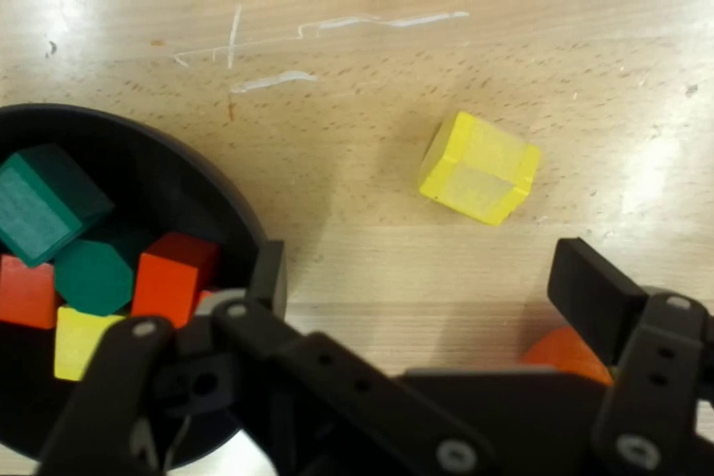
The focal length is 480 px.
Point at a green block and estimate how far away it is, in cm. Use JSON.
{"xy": [26, 204], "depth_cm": 20.9}
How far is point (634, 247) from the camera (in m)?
0.250
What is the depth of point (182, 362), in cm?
10.7
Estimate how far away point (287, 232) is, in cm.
25.8
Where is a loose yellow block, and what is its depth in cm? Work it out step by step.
Location: (479, 169)
Opposite edges: (457, 212), (499, 129)
Apparent size = sqrt((499 - 457)^2 + (212 - 129)^2) = 93 px
Actual size ≈ 3.9 cm
Depth = focal length * actual size / apparent size = 480 * 3.9 / 93 = 20.1 cm
